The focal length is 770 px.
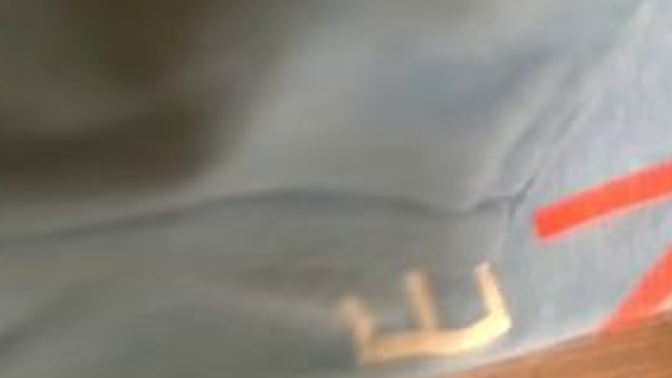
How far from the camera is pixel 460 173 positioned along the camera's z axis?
5.67 inches

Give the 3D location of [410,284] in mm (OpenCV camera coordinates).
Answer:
(16, 20, 160)

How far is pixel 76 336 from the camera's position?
0.536 ft

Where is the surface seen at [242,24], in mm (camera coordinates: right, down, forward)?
(-15, -27, 130)

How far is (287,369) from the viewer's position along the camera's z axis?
0.560 ft

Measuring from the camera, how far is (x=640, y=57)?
0.434ft

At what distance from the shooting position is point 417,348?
170 mm

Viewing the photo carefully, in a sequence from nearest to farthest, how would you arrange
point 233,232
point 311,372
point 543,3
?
point 543,3 < point 233,232 < point 311,372

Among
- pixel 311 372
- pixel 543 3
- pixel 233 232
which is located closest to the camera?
pixel 543 3

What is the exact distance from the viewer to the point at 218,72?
134mm

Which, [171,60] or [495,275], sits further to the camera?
[495,275]

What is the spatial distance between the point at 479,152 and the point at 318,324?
5.2 centimetres

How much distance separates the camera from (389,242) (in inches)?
6.08

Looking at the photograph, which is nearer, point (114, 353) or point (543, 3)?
point (543, 3)

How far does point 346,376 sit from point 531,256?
5.0cm

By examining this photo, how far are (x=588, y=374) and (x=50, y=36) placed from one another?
0.439 feet

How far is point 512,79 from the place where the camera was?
0.134m

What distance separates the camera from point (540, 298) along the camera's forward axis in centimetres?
16.0

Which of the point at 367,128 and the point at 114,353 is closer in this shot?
the point at 367,128

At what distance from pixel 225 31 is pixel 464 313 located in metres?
0.077

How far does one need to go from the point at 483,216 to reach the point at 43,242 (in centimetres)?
8.1

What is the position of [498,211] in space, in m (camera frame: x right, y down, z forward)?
(0.032, 0.004, 0.149)

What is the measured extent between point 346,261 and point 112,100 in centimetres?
5.3
